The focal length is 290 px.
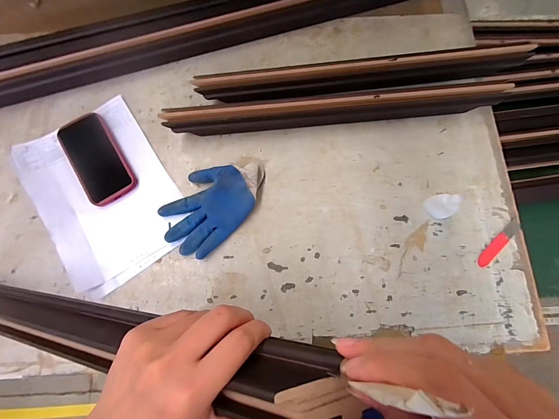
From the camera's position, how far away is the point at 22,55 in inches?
21.09

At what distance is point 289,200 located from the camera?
0.493 meters

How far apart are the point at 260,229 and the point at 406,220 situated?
0.817ft

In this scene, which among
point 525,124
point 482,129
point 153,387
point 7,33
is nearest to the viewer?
point 153,387

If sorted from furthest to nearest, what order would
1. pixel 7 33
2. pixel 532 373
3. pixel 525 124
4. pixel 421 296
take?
pixel 532 373 → pixel 525 124 → pixel 7 33 → pixel 421 296

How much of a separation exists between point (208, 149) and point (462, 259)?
0.476m

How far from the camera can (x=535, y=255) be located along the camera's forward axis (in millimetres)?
734

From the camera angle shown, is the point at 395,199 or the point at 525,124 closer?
the point at 395,199

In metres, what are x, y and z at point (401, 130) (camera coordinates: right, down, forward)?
(0.224, -0.146, 0.524)

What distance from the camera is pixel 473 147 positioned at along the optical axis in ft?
1.711

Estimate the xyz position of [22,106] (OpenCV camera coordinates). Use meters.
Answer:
(-0.488, -0.196, 0.541)

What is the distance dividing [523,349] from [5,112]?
3.231ft

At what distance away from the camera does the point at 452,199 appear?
433 mm

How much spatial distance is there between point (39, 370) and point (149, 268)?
21.1 cm

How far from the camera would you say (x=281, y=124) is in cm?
50.7

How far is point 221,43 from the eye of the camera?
1.863ft

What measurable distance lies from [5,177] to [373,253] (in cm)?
65.1

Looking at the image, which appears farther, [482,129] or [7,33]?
[7,33]

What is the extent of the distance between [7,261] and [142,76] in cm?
40.7

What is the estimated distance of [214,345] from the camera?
17.8cm

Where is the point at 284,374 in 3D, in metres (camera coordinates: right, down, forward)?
(0.003, 0.103, 0.178)

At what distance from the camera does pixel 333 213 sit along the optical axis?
1.591ft

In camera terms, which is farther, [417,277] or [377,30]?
[377,30]
